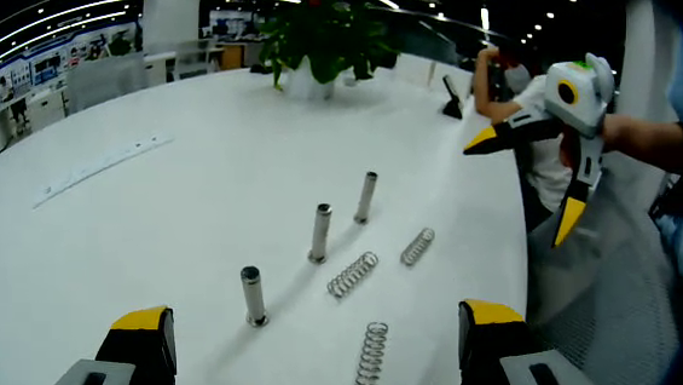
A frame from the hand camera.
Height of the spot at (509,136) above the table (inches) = 4.7
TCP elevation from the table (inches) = 2.8
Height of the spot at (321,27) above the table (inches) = 8.0
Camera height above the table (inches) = 7.2
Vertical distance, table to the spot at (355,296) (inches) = 0.0
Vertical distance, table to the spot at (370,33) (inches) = 8.1
